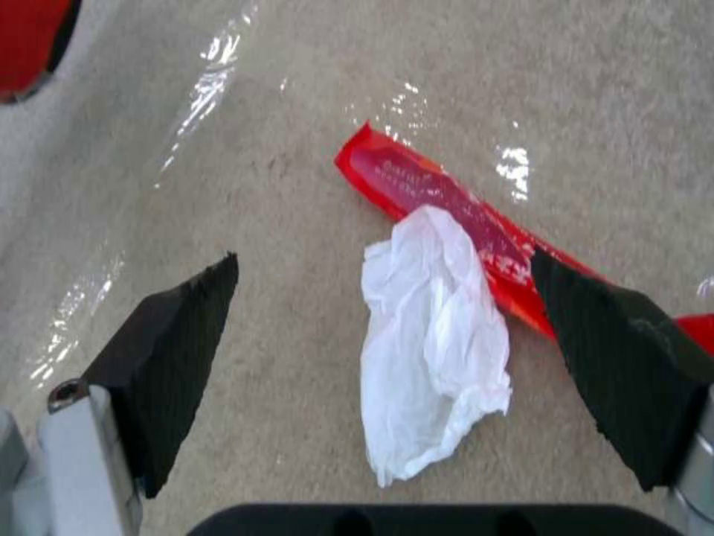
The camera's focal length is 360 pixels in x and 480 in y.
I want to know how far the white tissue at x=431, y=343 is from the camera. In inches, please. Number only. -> 7.7
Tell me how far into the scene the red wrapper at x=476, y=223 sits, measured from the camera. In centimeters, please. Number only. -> 20.8
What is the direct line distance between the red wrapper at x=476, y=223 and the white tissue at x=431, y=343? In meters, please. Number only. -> 0.058
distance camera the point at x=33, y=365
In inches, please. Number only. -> 12.0
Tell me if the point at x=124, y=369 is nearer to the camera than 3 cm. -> No
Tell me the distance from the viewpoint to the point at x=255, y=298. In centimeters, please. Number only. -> 25.7
